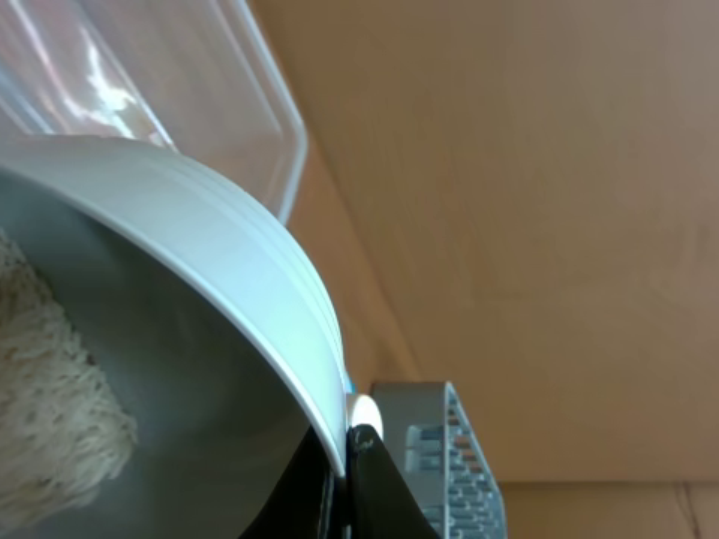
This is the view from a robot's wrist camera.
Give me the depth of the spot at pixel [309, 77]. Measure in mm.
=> 578 mm
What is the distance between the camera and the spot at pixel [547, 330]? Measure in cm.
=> 81.9 cm
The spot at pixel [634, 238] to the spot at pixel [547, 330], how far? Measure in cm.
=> 21.5 cm
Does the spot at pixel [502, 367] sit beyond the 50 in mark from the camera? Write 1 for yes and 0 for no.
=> 0
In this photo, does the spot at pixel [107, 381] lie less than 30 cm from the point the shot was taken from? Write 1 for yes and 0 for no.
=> 1
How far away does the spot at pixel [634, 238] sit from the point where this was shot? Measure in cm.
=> 67.0 cm
